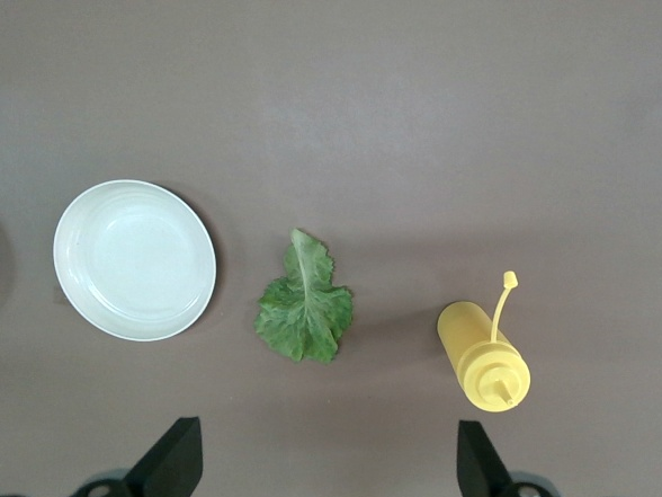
If the robot picked up the yellow squeeze bottle at (491,371), which horizontal direction would it need to carry it to reach the green lettuce leaf at (306,312)?
Answer: Left
Does 10 in of forward motion undershoot the yellow squeeze bottle at (491,371), in terms of where the gripper's fingertips end up? True or false?
Answer: False
